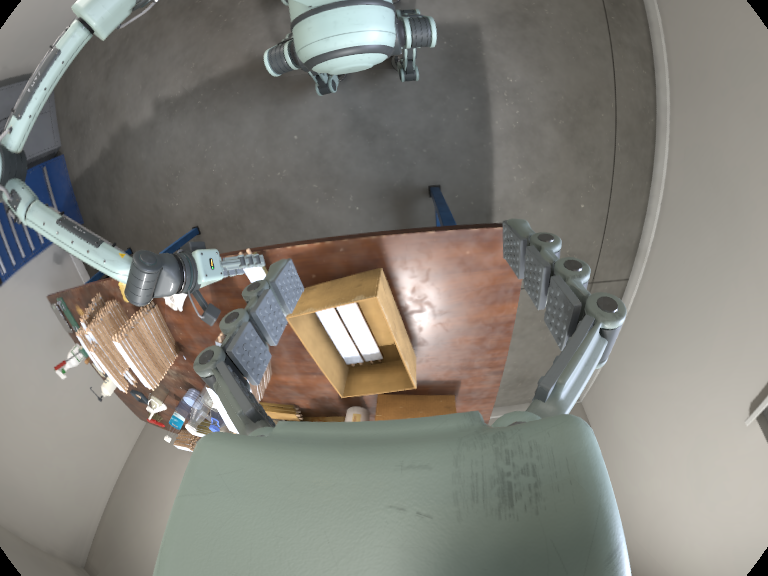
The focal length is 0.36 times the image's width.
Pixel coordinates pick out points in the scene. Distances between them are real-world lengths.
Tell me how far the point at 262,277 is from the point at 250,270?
30mm

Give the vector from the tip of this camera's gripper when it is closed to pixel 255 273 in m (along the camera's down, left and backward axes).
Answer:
(-0.013, 0.276, -0.393)

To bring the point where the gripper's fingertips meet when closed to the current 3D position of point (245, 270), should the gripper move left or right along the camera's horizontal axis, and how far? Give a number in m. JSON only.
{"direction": "left", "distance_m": 0.299}

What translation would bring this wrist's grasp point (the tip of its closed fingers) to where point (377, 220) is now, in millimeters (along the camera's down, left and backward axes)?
(-305, 38, -1160)

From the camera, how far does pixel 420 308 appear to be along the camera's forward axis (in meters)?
0.603

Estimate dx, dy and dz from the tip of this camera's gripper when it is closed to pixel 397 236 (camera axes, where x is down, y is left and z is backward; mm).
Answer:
(-79, -18, -366)

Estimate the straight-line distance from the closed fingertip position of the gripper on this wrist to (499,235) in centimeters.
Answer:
41.5

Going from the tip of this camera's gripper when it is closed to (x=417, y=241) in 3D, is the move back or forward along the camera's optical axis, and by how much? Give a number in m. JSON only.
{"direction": "forward", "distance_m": 0.368}

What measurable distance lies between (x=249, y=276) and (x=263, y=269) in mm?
42

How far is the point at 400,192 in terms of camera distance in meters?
1.223

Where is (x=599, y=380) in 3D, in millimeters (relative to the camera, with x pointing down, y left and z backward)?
(744, -1734, -1691)

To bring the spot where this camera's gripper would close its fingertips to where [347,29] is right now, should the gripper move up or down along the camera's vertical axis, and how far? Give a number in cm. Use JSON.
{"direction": "up", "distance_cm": 54.3}

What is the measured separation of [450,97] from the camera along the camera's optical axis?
0.962 m

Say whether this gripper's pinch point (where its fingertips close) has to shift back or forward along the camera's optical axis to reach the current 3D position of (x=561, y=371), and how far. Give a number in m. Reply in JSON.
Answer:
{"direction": "back", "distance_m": 0.091}

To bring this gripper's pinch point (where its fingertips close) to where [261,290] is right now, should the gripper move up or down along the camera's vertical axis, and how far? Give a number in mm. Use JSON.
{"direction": "down", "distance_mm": 19}

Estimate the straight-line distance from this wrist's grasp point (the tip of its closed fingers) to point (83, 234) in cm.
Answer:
41.1

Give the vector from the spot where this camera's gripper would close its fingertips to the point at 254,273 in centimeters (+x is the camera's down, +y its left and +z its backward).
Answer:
(-1.3, 27.8, -39.3)

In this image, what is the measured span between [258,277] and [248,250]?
6.3cm

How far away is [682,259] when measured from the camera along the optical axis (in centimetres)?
84.6

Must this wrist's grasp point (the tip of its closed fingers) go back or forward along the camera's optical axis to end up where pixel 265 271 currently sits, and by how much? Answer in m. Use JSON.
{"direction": "forward", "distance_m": 0.394}
